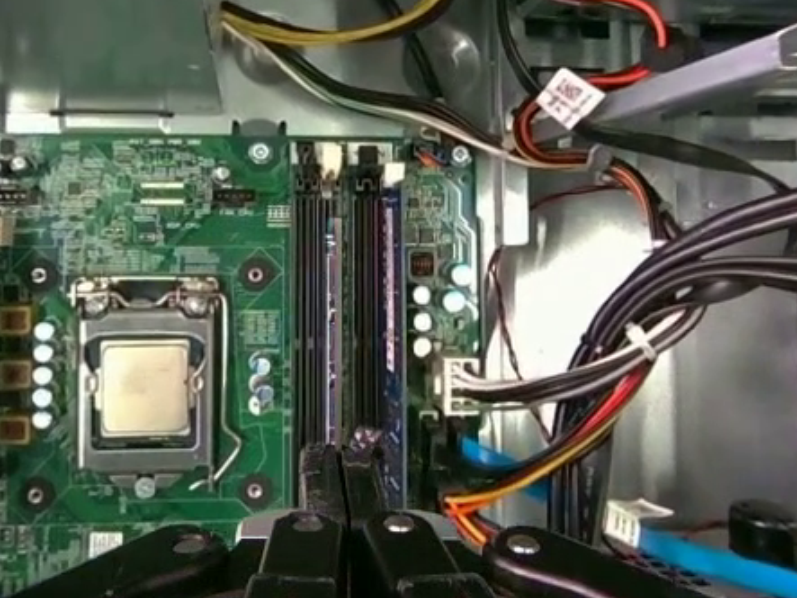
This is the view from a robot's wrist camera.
For my lab report, what is the width of the square metal-capped processor at <144, 373>? Give it in m. Number only.

0.031

